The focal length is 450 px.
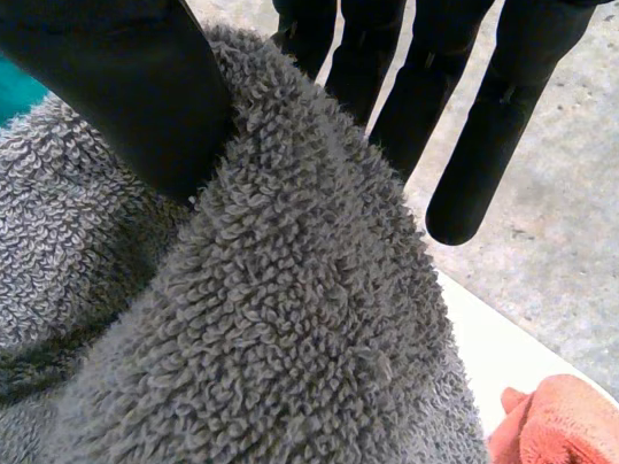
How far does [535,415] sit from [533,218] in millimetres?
366

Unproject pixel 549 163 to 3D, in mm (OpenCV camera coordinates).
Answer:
(305, -87, 569)

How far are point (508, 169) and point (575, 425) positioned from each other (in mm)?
390

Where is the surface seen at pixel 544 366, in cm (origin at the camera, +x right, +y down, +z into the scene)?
(28.7, 16.5, 54.7)

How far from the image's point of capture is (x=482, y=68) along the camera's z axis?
0.577 metres

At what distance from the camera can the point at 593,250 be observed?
56.9cm

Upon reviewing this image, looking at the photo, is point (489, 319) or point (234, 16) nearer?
point (489, 319)

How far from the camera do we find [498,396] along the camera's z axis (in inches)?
16.38

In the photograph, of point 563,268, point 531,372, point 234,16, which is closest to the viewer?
point 531,372

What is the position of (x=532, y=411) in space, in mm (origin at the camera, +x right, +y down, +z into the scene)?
(150, 121, 302)

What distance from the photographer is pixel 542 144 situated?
22.36 inches

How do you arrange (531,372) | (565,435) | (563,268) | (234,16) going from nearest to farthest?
(565,435) < (531,372) < (563,268) < (234,16)

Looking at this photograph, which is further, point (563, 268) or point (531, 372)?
point (563, 268)

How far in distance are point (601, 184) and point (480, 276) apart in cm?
18.8

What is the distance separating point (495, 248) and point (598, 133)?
0.187m

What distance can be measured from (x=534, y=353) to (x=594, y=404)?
0.222 meters

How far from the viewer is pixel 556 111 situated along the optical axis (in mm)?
555

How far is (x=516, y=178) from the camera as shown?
588 millimetres

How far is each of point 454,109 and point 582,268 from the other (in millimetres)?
265

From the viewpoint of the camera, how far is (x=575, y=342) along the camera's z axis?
0.598m

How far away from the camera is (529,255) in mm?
600

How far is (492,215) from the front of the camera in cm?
61.0
